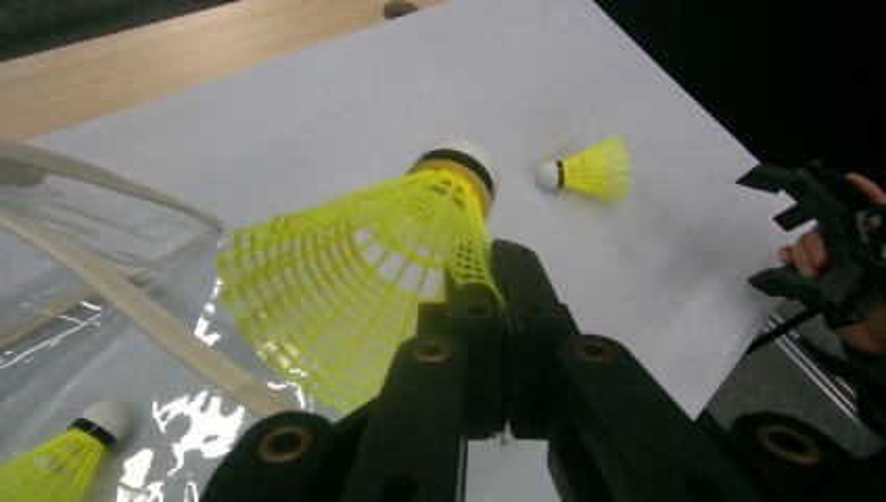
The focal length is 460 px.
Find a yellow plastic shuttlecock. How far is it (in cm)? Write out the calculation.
Position in the image: (592, 172)
Endpoints: (540, 168), (630, 168)
Size in pixels = 630 - 540 = 90 px
Actual size ≈ 8.2 cm
Distance from the camera = focal length × actual size / size in pixels = 460 × 8.2 / 90 = 41.9 cm
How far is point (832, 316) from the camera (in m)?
0.335
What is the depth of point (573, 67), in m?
0.541
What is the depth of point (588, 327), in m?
0.403
